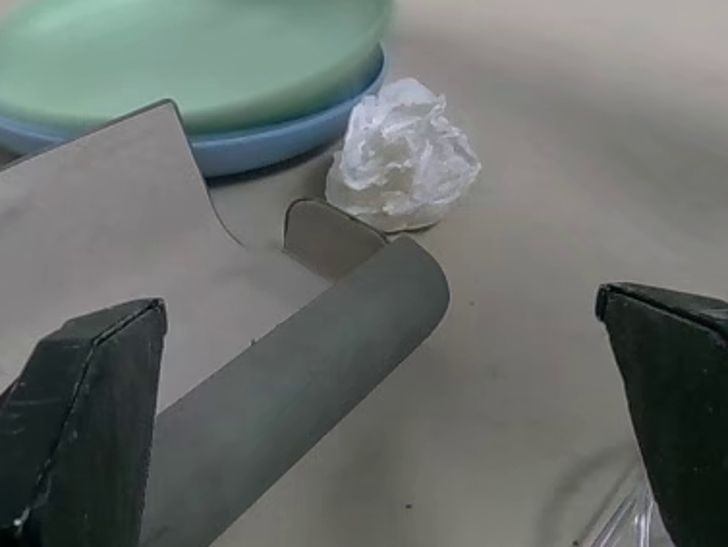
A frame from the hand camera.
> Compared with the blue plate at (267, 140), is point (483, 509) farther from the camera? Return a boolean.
false
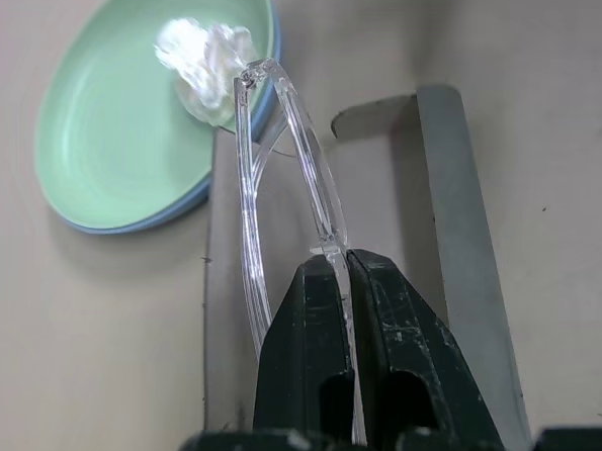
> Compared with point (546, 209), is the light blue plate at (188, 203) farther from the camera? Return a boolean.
true
